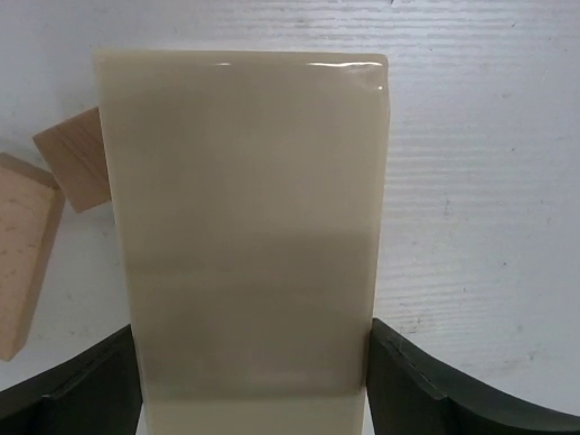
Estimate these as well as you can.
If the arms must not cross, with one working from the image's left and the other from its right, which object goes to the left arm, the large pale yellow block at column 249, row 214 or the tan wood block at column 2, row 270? the tan wood block
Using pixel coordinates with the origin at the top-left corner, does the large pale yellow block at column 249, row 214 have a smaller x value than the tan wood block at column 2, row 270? no
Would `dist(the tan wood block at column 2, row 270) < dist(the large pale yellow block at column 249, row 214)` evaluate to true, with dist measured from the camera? no
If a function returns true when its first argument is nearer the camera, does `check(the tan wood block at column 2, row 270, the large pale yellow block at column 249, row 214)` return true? no
